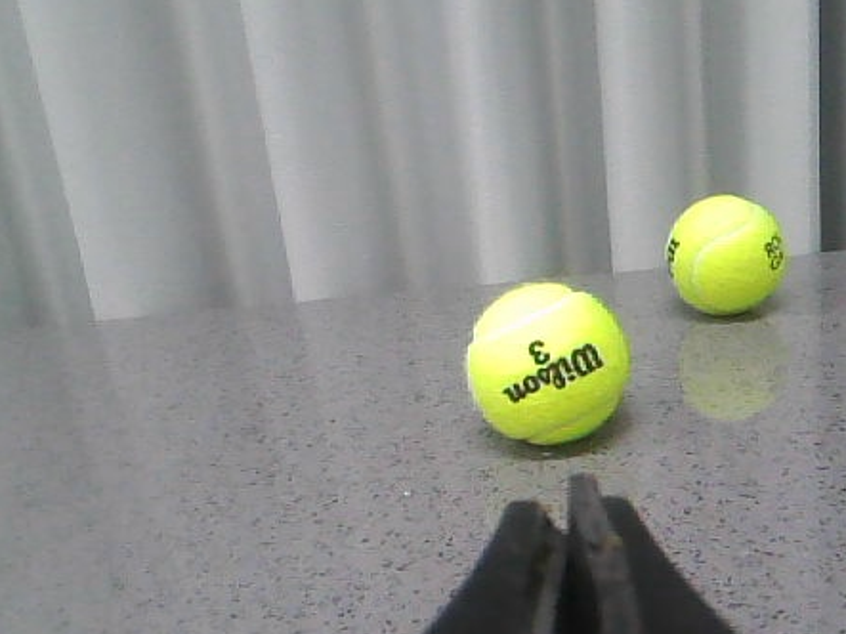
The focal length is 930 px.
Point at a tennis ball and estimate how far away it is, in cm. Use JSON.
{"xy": [547, 350], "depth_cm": 36.7}
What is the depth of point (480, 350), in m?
0.38
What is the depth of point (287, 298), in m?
0.69
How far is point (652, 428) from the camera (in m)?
0.41
